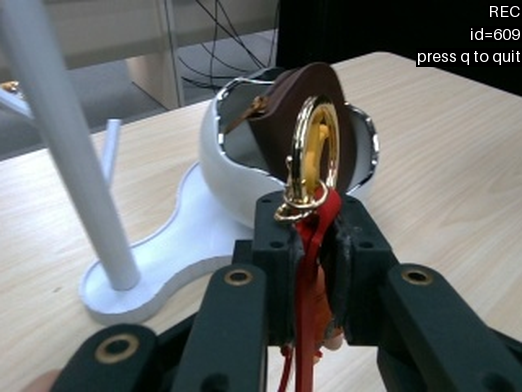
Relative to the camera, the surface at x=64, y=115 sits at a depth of 6.2 in.
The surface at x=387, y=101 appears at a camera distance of 19.6 in.
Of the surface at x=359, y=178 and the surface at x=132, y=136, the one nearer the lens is the surface at x=359, y=178.
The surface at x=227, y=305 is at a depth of 2.4 in.
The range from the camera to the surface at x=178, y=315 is 9.6 in.
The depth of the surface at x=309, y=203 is 3.1 in.
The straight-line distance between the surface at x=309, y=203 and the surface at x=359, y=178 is 7.5 in.
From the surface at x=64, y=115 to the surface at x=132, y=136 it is 10.6 in.
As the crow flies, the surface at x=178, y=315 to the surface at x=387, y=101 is 16.1 in.
